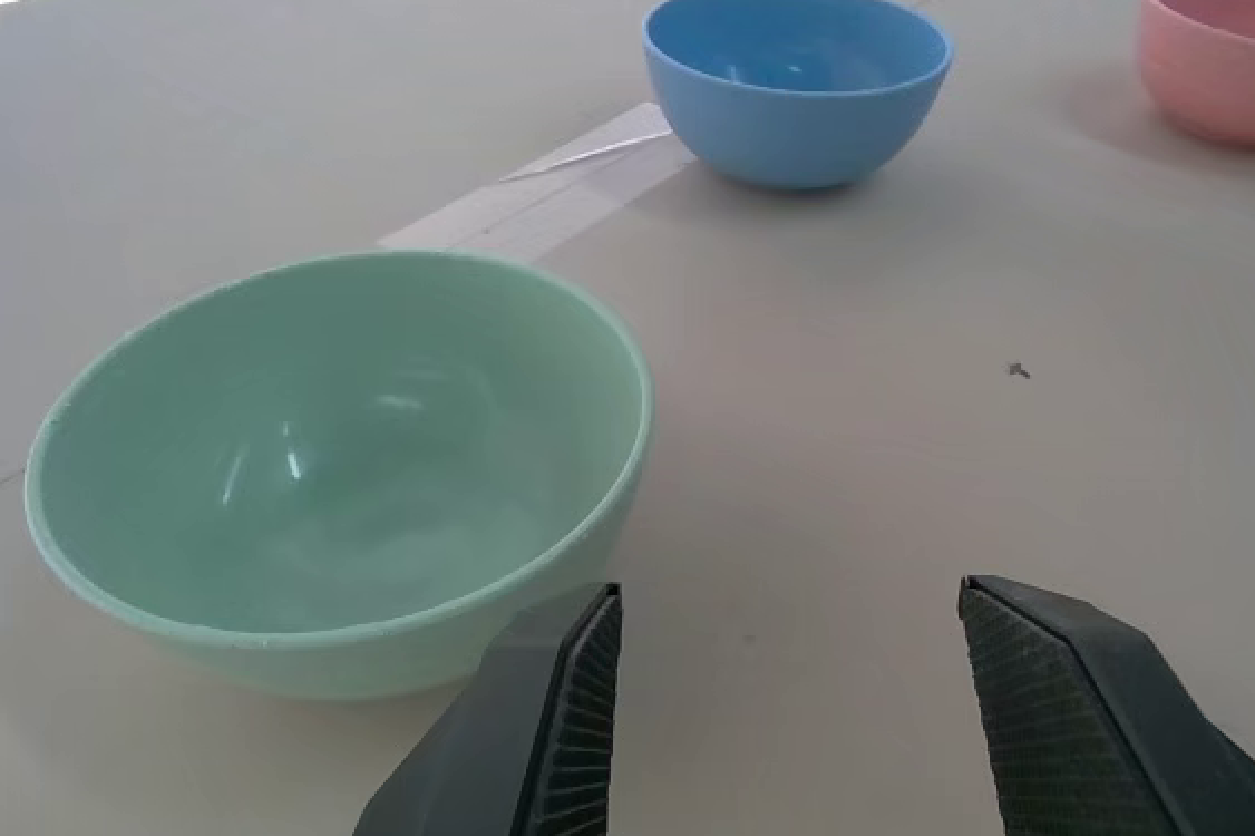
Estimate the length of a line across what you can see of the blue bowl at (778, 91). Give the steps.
Physical size ≈ 11.7 cm
Opposite edges: (656, 91), (937, 91)
Size in the image = 937 - 656 = 281 px
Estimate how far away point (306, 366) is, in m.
0.255
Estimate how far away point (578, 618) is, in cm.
8.6
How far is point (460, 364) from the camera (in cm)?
26.7
